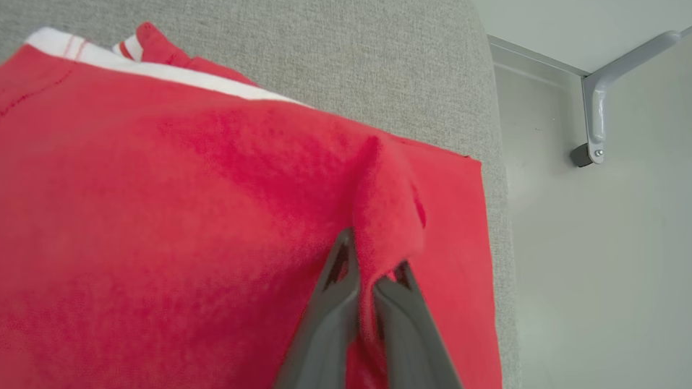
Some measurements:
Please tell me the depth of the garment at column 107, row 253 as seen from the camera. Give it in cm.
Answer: 12.4
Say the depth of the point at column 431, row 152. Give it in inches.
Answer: 8.1
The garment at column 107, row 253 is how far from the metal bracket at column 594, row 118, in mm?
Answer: 900
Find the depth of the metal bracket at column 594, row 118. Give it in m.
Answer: 0.753
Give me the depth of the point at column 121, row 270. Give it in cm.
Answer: 12.4
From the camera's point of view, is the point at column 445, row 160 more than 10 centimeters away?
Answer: yes
